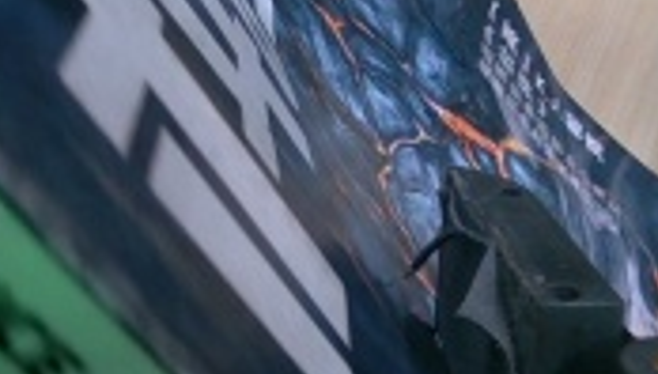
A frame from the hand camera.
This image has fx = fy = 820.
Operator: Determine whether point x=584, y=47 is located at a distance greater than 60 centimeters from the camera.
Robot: no
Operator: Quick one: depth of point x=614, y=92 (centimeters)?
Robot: around 31.2 centimeters
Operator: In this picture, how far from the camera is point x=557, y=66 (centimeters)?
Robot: around 31.3 centimeters
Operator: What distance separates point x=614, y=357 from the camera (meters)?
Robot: around 0.073 meters
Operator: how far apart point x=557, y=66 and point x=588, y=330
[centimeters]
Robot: around 25.4 centimeters
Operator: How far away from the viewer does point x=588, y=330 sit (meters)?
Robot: around 0.073 meters
